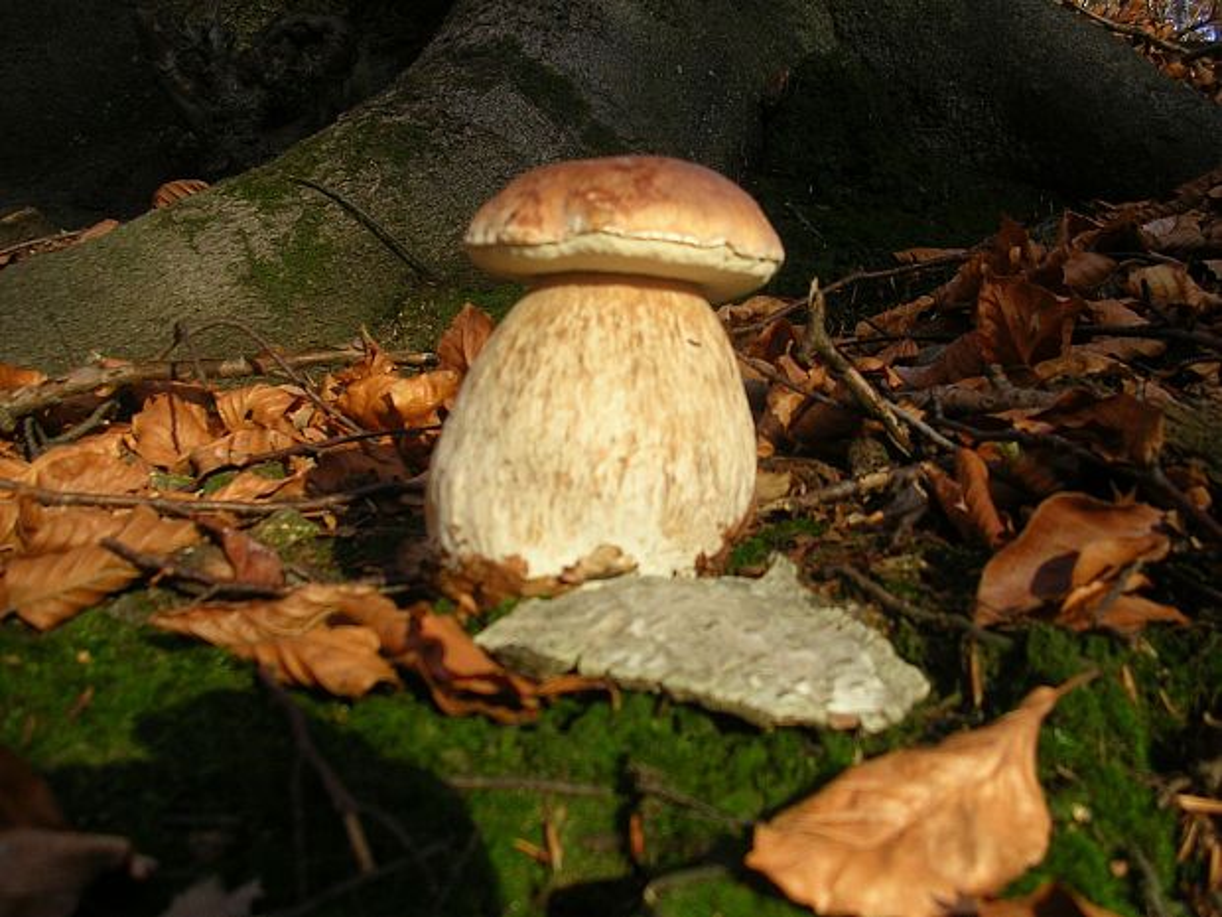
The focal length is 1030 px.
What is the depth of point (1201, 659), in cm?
27.9
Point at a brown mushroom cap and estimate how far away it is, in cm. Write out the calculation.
Pixel: (629, 223)
Edge pixels: (475, 215), (779, 239)
Span in pixels = √((779 − 475)² + (239 − 215)²) = 305 px
True span ≈ 8.6 cm
Depth = focal length × true span / span in pixels = 1030 × 8.6 / 305 = 29.0 cm
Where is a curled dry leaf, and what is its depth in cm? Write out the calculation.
Pixel: (271, 614)
Edge pixels: (154, 626), (389, 600)
Span in pixels = √((389 − 154)² + (626 − 600)²) = 236 px
True span ≈ 7.0 cm
Depth = focal length × true span / span in pixels = 1030 × 7.0 / 236 = 30.6 cm
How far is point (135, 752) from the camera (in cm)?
26.0
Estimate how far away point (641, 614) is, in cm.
29.0
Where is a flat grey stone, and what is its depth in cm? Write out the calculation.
Pixel: (720, 647)
Edge pixels: (487, 628), (921, 675)
Span in pixels = √((921 − 487)² + (675 − 628)²) = 437 px
True span ≈ 12.0 cm
Depth = focal length × true span / span in pixels = 1030 × 12.0 / 437 = 28.3 cm
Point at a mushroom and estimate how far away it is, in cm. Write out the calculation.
Pixel: (606, 373)
Edge pixels: (550, 574), (661, 160)
Span in pixels = √((661 − 550)² + (574 − 160)²) = 429 px
True span ≈ 12.9 cm
Depth = focal length × true span / span in pixels = 1030 × 12.9 / 429 = 31.0 cm
